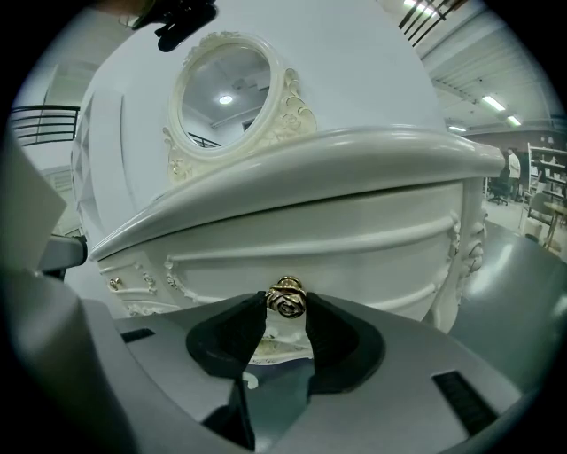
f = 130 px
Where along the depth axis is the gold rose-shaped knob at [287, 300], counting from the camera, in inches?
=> That's 3.6 in.
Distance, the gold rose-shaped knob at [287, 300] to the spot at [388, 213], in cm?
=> Roughly 9.1 cm in a straight line.
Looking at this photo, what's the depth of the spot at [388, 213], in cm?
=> Somewhere near 7.2 cm.
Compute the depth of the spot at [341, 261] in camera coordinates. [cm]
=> About 9.1 cm from the camera.
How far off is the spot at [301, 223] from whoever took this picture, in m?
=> Estimated at 0.088 m.
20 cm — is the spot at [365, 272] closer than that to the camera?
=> Yes.
